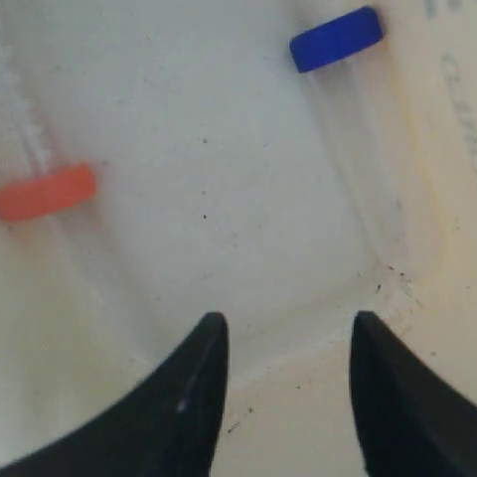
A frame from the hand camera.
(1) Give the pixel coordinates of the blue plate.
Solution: I can't see the blue plate here.
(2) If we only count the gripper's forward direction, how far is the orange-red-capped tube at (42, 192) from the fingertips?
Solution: Approximately 7.6 cm
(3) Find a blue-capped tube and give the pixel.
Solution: (337, 38)
